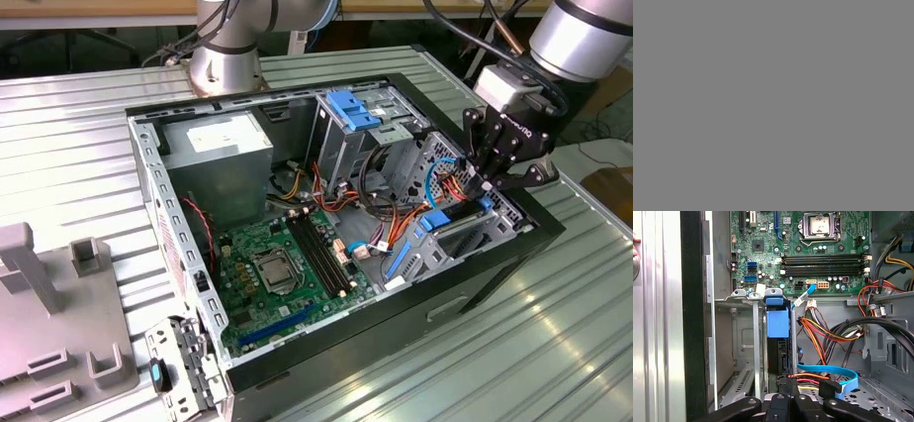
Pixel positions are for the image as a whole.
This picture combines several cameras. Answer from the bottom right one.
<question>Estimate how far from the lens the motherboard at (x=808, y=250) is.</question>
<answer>about 12.3 inches</answer>
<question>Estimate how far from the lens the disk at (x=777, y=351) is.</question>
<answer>about 7.0 inches</answer>
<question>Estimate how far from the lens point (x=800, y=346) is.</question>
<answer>about 13.0 inches</answer>
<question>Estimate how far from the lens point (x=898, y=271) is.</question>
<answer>about 12.4 inches</answer>
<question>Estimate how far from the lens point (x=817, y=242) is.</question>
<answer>about 12.2 inches</answer>
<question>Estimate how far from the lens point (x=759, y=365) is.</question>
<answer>about 7.0 inches</answer>
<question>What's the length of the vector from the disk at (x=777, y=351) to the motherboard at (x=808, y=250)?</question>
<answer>about 8.5 inches</answer>
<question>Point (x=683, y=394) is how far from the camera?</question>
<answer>about 13.4 inches</answer>
